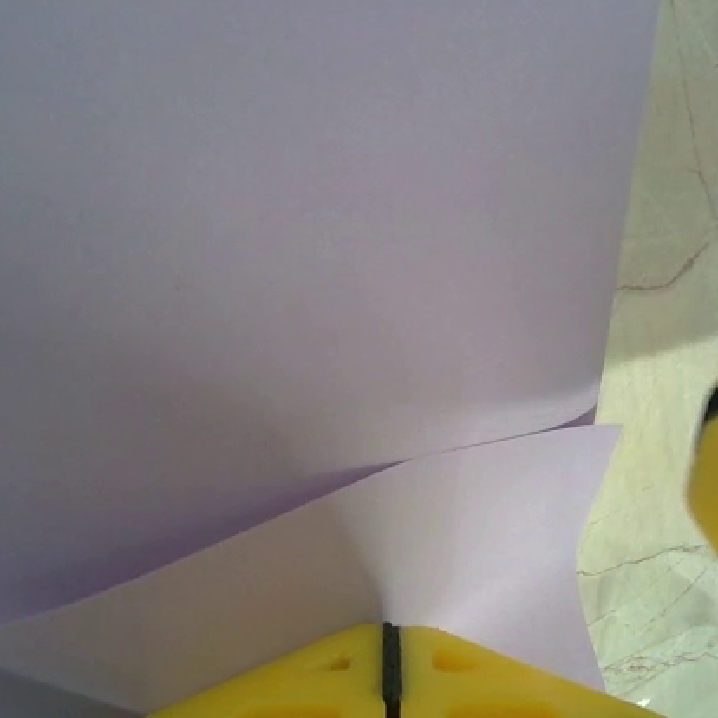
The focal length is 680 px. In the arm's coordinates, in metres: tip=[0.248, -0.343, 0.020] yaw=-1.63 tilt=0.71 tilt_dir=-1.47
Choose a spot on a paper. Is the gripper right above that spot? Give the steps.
Paper: at (274, 247)
Going straight down, the gripper lands at: (378, 652)
Error right in the image ~ -0.012 m
Error up in the image ~ 0.056 m
Image right, in the arm's axes = (cos(yaw), sin(yaw)) = (cos(-1.63), sin(-1.63)) = (-0.059, -0.998)
Image up, in the arm's axes = (-sin(yaw), cos(yaw)) = (0.998, -0.059)
Move = error right * image right + error up * image up = -0.012 * (-0.059, -0.998) + 0.056 * (0.998, -0.059) = (0.057, 0.009) m
Target = tip + move = (0.248, -0.343) + (0.057, 0.009) = (0.305, -0.334) m
Distance to move = sqrt(0.057**2 + 0.009**2) = 0.058 m
Lined up (within 0.02 m)? 0.058 >= 0.02, so no
